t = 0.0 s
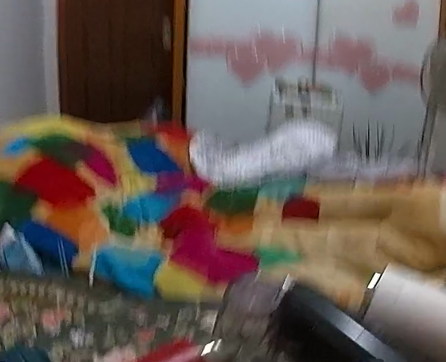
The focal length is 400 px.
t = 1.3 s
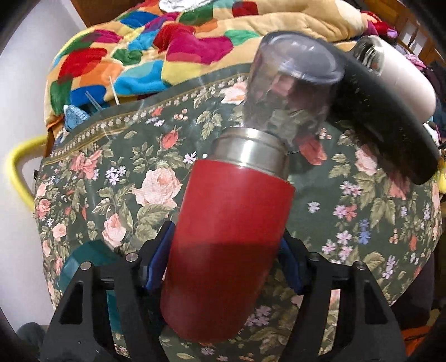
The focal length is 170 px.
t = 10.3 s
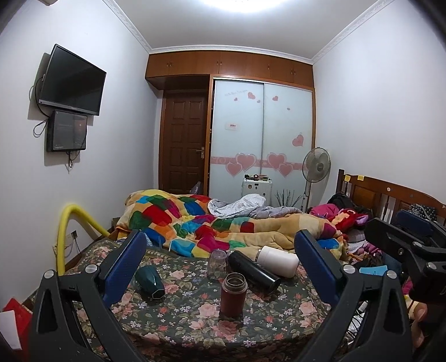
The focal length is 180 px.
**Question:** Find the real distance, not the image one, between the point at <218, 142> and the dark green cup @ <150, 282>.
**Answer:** 84.1 inches.

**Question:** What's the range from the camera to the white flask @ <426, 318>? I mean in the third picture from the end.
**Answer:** 14.0 inches.

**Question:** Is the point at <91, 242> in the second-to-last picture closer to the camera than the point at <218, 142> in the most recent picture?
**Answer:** Yes.

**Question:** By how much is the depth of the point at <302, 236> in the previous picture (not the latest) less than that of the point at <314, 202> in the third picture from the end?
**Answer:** 29.3 inches.

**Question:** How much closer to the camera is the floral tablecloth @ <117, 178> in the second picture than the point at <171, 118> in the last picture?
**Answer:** 107.1 inches.

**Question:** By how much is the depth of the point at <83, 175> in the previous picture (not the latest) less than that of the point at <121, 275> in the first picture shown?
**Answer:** 18.6 inches.

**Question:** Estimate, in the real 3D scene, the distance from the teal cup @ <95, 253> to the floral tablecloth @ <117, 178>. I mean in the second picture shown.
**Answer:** 3.4 inches.

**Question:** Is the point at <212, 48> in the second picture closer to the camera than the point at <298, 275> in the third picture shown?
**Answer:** Yes.

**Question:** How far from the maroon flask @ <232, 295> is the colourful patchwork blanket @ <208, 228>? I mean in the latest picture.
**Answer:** 24.2 inches.

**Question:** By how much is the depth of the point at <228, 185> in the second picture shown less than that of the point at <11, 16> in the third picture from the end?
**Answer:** 78.5 inches.

